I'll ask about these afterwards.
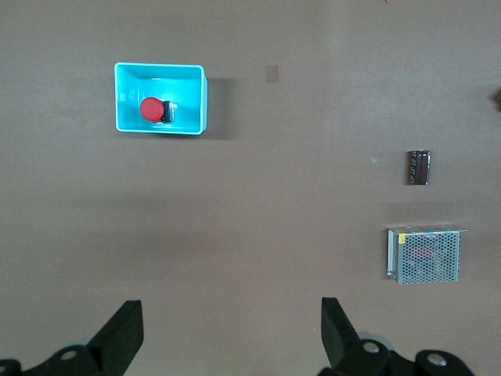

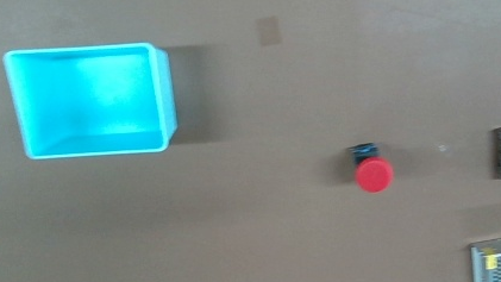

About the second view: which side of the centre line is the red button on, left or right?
right
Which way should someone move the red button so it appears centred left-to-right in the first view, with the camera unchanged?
right
